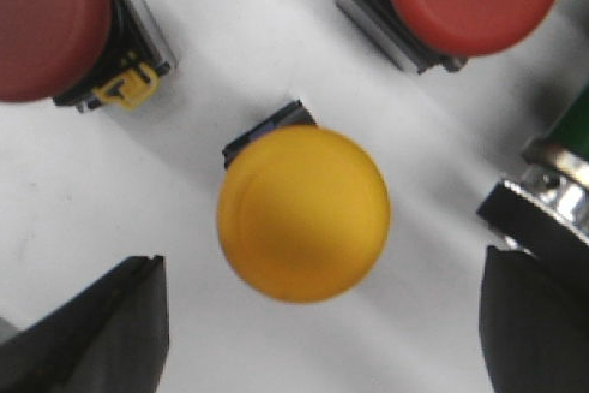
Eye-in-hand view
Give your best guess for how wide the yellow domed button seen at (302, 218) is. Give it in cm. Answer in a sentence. Side to side, the width of the yellow domed button seen at (302, 218) is about 3.7 centimetres.
